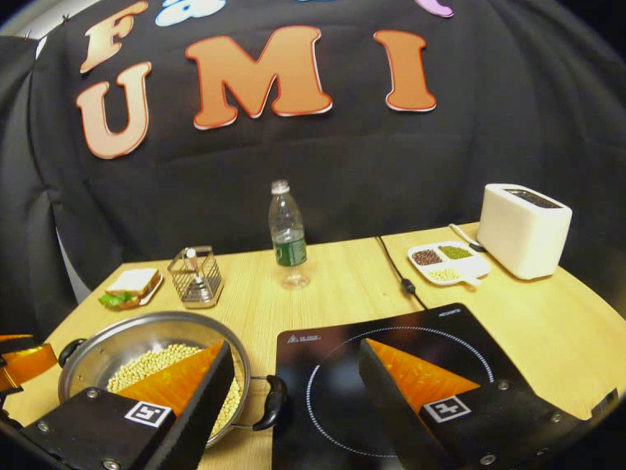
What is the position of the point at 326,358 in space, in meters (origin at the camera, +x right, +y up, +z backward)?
(0.018, -0.158, -0.267)

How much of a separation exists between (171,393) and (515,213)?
54.8 cm

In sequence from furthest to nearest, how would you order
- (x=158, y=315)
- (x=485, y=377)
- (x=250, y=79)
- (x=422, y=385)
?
(x=250, y=79) > (x=158, y=315) > (x=485, y=377) > (x=422, y=385)

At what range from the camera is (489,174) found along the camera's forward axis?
69.1 centimetres

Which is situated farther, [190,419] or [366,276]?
[366,276]

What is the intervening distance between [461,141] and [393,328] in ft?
2.151

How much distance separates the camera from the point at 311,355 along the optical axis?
275 mm

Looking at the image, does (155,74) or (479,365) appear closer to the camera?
(479,365)

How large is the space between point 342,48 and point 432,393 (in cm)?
76.8

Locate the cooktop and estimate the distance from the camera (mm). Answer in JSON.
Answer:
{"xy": [342, 392], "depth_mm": 218}

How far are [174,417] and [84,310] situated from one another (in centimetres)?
68.5

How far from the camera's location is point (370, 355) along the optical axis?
127 millimetres

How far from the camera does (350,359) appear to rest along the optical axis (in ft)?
0.853

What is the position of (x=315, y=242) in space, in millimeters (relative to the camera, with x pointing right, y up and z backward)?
(7, -24, -737)

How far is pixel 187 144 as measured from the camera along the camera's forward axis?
593mm

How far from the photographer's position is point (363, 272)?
0.526m

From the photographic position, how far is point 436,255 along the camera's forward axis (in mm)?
516

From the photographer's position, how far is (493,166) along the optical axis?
0.679m
